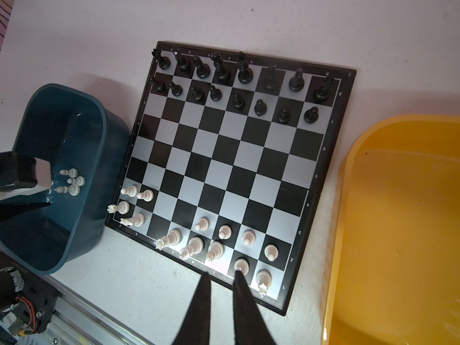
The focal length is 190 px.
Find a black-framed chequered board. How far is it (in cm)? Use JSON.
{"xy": [230, 167], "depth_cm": 25.7}
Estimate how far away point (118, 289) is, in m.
0.309
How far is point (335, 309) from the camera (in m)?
0.224
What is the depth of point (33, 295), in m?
0.342
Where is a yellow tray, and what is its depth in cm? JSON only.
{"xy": [416, 288], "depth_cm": 20.7}
